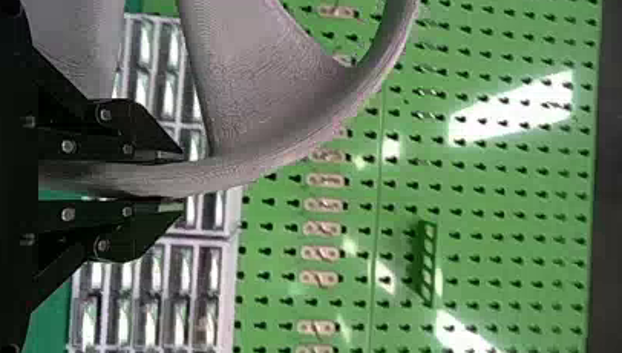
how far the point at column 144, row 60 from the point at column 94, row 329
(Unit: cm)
39.7 cm.

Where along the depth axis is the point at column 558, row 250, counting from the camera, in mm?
704 mm.

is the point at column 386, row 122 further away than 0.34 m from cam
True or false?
True.

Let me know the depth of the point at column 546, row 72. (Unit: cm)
71.6 cm.

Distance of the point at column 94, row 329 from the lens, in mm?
471 mm.

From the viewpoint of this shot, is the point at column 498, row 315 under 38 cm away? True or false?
False.

